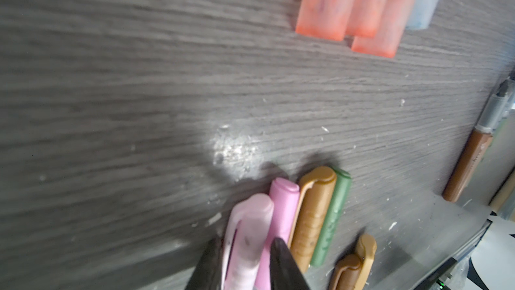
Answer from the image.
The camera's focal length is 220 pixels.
From the jaws, how far left or right is the pale pink cap @ (249, 228) in cm?
Right: 0.3 cm
by how far is the pale pink cap @ (249, 228) above or below the gripper axis in the wrist cam image
Answer in cm.
Up: 1.4 cm
